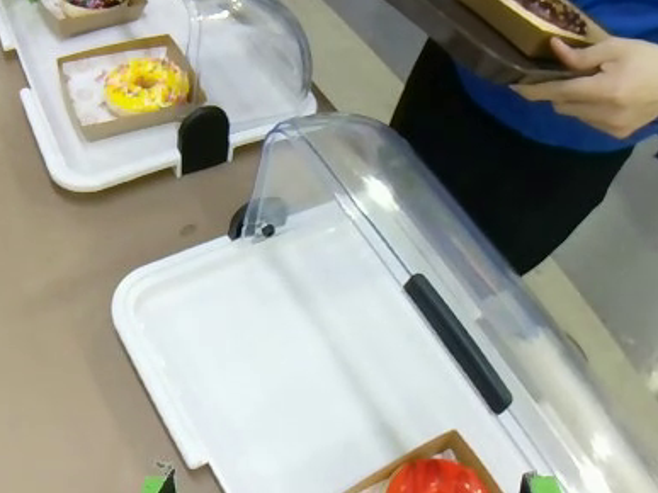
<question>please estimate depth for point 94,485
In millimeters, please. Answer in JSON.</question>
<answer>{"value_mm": 426}</answer>
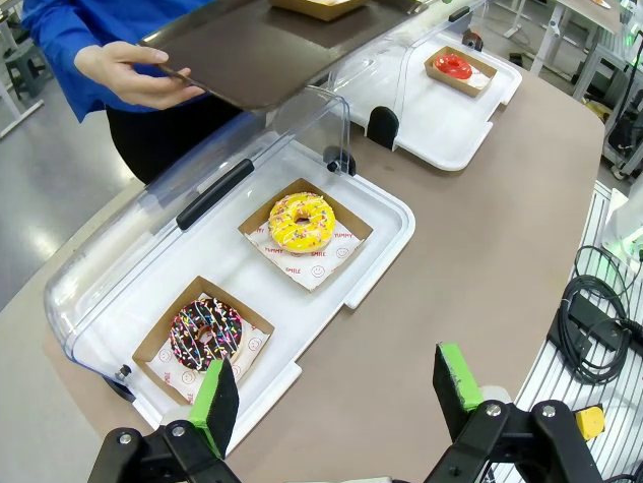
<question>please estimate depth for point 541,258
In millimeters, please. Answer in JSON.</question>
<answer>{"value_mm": 522}</answer>
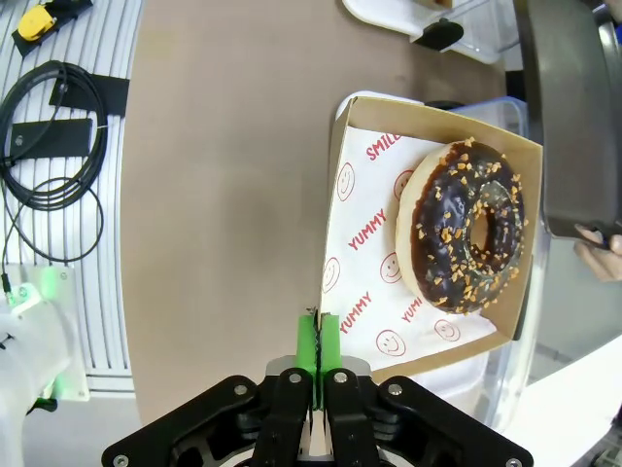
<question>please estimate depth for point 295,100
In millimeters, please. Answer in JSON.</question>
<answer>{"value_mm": 413}</answer>
